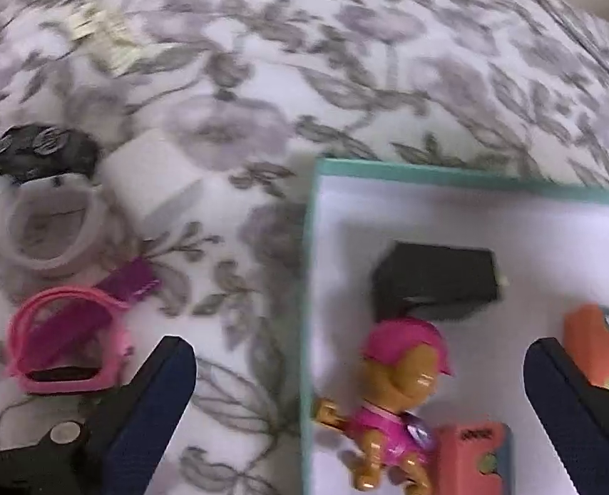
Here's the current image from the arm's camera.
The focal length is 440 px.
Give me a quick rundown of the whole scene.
A gripper's dark fingertips reach in from the bottom over a floral-patterned surface. On the right is a white, shallow box with a green rim holding a pink and tan toy figure, a black block and a couple of orange-red items. On the left, outside the box, are a pink band-like item, a purple piece and some white and black objects.

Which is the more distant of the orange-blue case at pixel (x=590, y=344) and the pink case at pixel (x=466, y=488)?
orange-blue case

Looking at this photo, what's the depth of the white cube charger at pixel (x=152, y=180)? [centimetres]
21

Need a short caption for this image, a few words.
Gripper over toy figure in green-rimmed box

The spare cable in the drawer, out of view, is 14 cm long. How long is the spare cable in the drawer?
The spare cable is 14 cm long.

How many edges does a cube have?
A cube has 12 edges.

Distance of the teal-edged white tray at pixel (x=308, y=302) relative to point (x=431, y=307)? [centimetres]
5

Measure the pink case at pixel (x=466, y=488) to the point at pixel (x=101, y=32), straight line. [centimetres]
32

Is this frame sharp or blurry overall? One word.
Blurry

